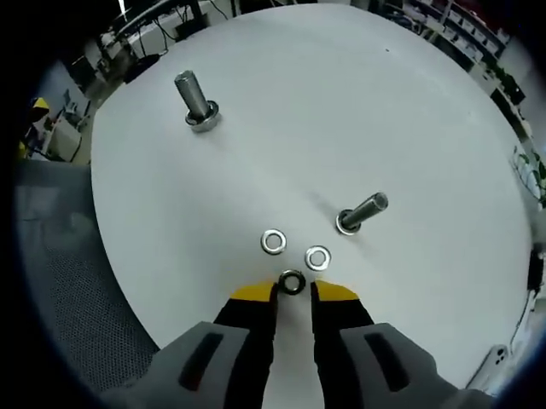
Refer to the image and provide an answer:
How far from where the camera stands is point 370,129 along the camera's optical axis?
0.164 m

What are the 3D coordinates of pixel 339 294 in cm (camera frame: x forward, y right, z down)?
(8.7, 3.0, 4.9)

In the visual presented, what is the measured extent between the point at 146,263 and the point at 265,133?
171mm

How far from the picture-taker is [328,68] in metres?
0.197

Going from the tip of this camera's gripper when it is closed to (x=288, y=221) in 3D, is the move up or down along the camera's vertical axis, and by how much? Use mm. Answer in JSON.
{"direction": "up", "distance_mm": 42}

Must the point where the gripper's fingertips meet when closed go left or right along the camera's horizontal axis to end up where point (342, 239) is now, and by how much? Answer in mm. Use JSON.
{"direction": "right", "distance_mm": 33}

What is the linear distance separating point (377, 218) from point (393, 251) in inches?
1.29

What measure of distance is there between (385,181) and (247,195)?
123 mm

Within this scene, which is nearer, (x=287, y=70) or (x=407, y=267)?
(x=407, y=267)

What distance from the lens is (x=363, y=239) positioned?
133 mm

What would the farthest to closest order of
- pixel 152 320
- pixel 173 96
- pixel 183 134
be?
pixel 173 96, pixel 183 134, pixel 152 320

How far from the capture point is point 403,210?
140 mm

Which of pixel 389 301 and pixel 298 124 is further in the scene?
pixel 298 124

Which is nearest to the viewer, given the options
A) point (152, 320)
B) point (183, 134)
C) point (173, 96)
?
point (152, 320)

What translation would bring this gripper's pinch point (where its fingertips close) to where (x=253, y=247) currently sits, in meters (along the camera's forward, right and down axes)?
(0.005, -0.035, -0.022)

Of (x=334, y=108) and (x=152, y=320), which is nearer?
(x=152, y=320)

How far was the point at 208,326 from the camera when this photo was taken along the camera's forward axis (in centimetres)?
5.4

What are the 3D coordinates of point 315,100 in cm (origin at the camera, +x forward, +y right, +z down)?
(17.5, 3.3, -11.5)

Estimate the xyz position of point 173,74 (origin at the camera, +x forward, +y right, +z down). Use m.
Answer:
(0.211, -0.199, -0.231)

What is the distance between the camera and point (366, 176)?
0.148 metres

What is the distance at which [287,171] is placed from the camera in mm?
150

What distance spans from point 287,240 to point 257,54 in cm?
28.4

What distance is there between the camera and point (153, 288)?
0.120m

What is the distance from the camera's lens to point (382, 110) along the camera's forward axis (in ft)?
0.571

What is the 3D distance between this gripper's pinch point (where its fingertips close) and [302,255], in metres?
0.017

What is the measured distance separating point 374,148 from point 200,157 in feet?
0.555

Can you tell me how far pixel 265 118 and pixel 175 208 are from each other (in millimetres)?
123
